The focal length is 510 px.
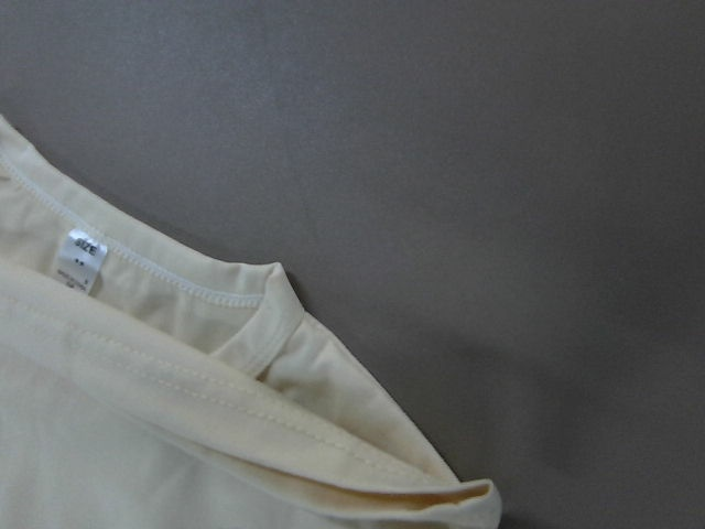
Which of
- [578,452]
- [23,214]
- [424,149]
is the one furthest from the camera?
[23,214]

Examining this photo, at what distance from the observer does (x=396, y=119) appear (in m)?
0.18

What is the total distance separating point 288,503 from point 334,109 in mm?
140

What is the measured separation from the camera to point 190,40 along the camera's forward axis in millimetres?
208

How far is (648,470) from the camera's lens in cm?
15.3

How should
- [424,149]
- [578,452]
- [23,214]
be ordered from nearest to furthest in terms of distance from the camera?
[578,452] < [424,149] < [23,214]

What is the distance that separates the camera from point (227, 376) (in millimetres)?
177

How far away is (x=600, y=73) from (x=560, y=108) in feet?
0.06

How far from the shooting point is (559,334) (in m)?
0.16

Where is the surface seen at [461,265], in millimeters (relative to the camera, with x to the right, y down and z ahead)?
(36, 1, 173)

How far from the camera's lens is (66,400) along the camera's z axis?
0.20 metres

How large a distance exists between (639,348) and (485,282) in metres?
0.05

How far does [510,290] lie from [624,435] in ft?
0.18

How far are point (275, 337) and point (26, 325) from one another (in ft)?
0.36

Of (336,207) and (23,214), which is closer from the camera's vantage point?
(336,207)

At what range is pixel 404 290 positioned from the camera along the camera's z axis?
176 mm

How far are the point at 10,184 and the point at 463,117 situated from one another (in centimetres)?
19.1

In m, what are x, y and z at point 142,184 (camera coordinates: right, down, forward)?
(-0.084, -0.031, 0.203)

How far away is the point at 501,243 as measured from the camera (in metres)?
0.17

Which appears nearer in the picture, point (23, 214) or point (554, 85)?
point (554, 85)

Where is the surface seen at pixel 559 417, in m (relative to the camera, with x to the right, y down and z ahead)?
(0.065, 0.049, 0.161)

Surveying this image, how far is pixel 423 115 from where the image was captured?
0.18m
